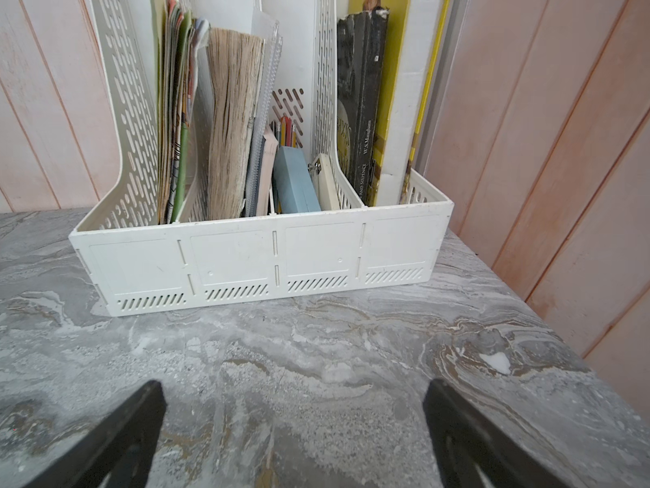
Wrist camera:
The z-distance from the camera to the file rack at column 260, row 263 is 0.242m.
In this image, the depth of the surface at column 522, row 444 is roughly 0.195m.
The estimated depth of the surface at column 349, row 417 from the camera is 0.198m.
From the viewpoint of this photo, the surface at column 145, row 466 is 0.079m away.
